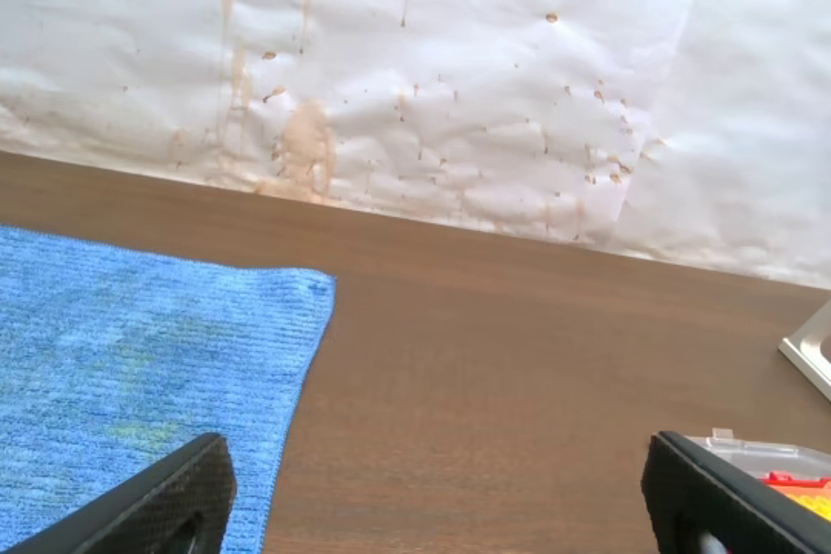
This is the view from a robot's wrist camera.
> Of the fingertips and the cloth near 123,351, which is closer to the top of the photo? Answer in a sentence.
The cloth near 123,351 is closer to the top edge than the fingertips.
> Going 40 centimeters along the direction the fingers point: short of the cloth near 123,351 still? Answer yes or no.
No.
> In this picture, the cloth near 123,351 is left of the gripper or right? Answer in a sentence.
Horizontally, the cloth near 123,351 is offset from the gripper to the left.
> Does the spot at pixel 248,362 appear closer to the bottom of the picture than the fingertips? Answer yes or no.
No.
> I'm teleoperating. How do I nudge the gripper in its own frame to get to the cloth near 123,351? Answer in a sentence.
In the end effector's own frame, reaching the cloth near 123,351 takes a move of 21.0 centimeters left, 11.3 centimeters down and 18.5 centimeters forward.
